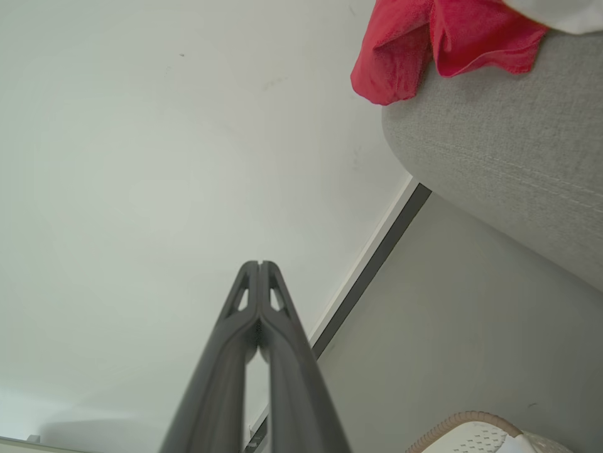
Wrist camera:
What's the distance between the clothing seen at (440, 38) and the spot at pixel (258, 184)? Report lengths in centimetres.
About 47.0 centimeters, straight-line.
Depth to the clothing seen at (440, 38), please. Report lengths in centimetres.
It's roughly 22.3 centimeters from the lens.
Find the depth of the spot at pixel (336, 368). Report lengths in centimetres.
It's about 83.7 centimeters away.
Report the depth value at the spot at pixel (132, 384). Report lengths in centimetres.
81.0 centimeters.
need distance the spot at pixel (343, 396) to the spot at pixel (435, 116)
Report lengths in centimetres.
I get 71.4 centimeters.
